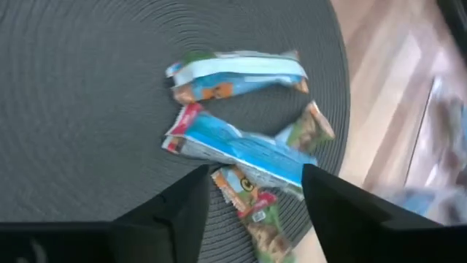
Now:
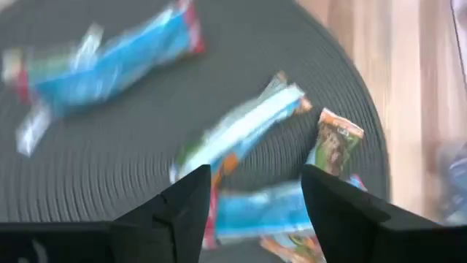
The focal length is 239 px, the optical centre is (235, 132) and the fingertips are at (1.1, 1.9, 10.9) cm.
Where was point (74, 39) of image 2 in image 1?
out of view
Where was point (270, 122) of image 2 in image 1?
[273, 77]
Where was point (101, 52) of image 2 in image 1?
out of view
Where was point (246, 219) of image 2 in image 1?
[218, 136]
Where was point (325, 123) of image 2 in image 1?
[309, 111]
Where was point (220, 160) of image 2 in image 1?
[218, 82]
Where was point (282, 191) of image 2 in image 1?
[254, 135]
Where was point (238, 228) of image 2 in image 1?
[208, 137]
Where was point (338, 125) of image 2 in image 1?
[319, 119]
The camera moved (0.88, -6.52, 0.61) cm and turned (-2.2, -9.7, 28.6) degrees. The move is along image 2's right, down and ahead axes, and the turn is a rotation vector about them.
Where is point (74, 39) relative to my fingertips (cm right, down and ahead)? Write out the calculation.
Same point in image 1: out of view, so can't triangulate
Estimated depth ≈ 18.0 cm
Right of the camera ≈ -12.3 cm
Down from the camera ≈ -7.2 cm
Offset = (right, down, depth) - fingertips = (-12.3, -7.2, 18.0) - (1.1, 1.9, 10.9) = (-13.4, -9.1, 7.1) cm
Between the fingers? no
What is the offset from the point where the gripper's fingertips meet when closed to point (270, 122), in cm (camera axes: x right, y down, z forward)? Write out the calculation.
Same point in image 1: (273, 77)
Lens distortion: small
Corrected for the turn = (273, 77) rotated by (2.2, 9.7, -28.6) degrees = (280, 44)
Disparity in y = 44 - 122 = -78 px
Pixels from centre = 44 - 132 = -88 px
Depth = (focal length · move down - pixels from centre · move ahead) / disparity = (239 · (-6.52) - (-88) · 0.61) / (-78) = (-1558.28 - (-53.68)) / (-78) = -1504.6 / (-78) = 19.3 cm
Right of the camera = (x - centre x) · depth / focal length = (270 - 235) · 19.3 / 239 = 2.8 cm
Down from the camera = (y - centre y) · depth / focal length = (122 - 132) · 19.3 / 239 = -0.8 cm
Offset = (right, down, depth) - fingertips = (2.8, -0.8, 19.3) - (1.1, 1.9, 10.9) = (1.7, -2.7, 8.4) cm
Between the fingers? no
